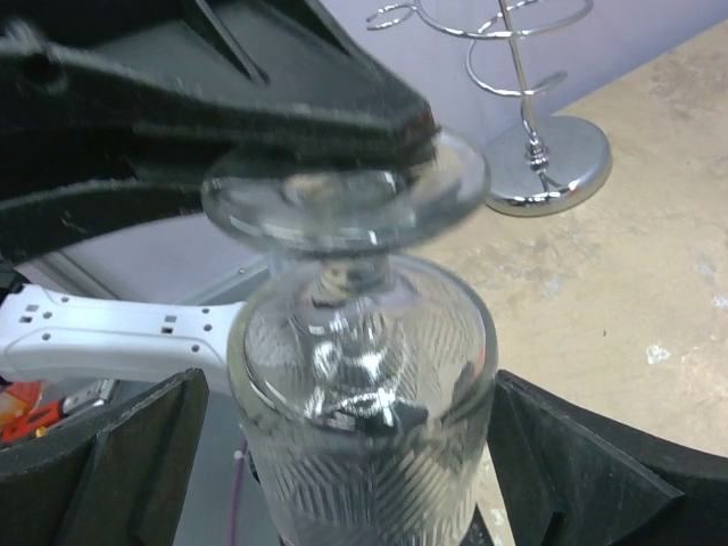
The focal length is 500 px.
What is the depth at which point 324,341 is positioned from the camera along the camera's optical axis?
0.11m

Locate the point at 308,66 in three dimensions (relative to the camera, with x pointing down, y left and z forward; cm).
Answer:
(-4.5, 1.2, 10.8)

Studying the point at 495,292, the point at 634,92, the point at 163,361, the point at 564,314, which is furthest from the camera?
the point at 634,92

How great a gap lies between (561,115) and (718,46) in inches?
7.21

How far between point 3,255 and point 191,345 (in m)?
0.23

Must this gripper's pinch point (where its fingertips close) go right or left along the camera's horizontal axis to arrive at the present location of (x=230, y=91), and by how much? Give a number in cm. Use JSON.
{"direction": "left", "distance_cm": 2.1}

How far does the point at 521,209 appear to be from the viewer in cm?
53.6

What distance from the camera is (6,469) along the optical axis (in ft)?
0.22

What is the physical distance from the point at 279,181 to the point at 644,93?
621 millimetres

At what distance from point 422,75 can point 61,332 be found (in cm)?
46.2

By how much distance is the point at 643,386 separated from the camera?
383 mm

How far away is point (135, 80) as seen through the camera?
10.0 centimetres

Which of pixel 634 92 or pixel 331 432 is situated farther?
pixel 634 92

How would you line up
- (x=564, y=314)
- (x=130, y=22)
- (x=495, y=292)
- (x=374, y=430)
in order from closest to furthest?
(x=374, y=430), (x=130, y=22), (x=564, y=314), (x=495, y=292)

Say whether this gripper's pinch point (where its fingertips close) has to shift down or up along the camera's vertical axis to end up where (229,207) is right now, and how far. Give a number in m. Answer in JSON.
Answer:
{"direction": "up", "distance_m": 0.040}

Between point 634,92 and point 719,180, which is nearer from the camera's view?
point 719,180

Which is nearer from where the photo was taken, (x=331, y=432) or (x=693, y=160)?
(x=331, y=432)

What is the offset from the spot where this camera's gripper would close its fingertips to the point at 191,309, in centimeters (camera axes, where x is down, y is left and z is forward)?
(0.0, 12.7, 22.9)

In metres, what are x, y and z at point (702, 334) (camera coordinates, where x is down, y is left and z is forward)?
(0.048, -0.264, 0.389)

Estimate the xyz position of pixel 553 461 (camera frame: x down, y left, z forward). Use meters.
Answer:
(0.036, -0.037, 0.096)

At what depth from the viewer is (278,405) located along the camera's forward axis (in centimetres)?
10.1

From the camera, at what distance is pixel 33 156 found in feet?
0.40

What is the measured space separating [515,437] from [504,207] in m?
0.46

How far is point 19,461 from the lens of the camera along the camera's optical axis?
7.2 centimetres

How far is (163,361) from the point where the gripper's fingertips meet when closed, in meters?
0.26

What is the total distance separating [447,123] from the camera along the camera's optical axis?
62.9 centimetres

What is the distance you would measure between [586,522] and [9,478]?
87 millimetres
